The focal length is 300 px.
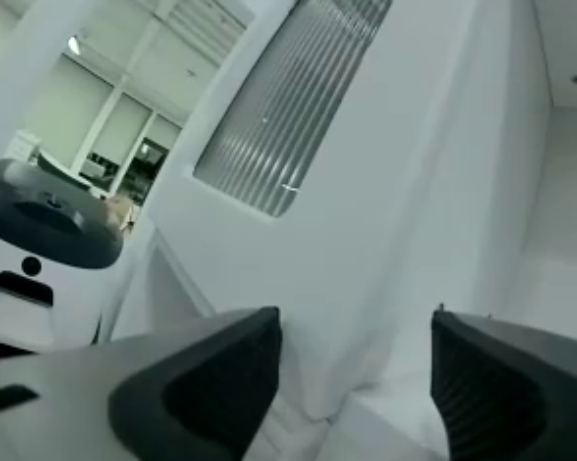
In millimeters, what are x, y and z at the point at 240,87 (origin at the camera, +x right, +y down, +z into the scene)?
(-56, -147, 292)

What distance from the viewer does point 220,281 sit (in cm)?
17.2

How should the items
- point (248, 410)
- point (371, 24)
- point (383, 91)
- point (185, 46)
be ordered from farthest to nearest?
point (185, 46) > point (371, 24) > point (383, 91) > point (248, 410)

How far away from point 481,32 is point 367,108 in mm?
71

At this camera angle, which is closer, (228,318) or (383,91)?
(228,318)

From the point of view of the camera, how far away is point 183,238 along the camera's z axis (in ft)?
0.76

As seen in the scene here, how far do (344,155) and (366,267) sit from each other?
0.05 metres

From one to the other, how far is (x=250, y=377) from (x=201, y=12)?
2515 mm

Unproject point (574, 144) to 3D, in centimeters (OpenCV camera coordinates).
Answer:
(30.7, -8.1, 21.8)

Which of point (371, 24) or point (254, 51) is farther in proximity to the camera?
point (254, 51)

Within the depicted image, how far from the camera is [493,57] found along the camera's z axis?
0.370 ft

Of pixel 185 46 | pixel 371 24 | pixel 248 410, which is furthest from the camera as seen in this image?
pixel 185 46

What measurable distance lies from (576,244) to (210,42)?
2.80 metres

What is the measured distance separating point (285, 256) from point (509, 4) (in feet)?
0.65

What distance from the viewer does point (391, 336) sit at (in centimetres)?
12.5

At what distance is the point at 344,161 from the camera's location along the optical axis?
0.12 meters

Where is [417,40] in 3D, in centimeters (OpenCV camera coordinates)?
(6.0, -9.2, 11.4)

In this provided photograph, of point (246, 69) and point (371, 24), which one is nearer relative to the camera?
point (371, 24)

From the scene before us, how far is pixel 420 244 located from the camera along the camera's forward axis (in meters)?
0.11

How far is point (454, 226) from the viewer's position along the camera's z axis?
0.12m

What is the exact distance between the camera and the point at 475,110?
11.2 cm

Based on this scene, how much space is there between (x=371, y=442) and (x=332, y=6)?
299mm

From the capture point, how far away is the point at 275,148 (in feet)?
0.65
